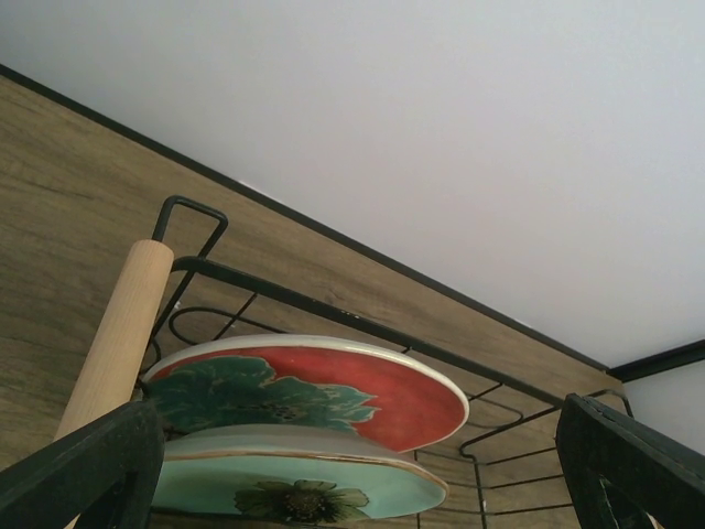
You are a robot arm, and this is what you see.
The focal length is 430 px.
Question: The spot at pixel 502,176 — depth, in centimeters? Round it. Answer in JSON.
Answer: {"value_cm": 52}

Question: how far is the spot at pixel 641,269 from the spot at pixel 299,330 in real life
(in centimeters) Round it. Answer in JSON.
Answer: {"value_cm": 55}

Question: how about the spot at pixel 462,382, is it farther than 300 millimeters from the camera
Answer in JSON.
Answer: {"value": true}

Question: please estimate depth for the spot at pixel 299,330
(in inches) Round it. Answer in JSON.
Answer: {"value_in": 18}

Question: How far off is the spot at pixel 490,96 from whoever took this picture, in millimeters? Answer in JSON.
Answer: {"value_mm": 438}

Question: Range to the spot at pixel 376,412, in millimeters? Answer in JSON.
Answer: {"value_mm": 329}

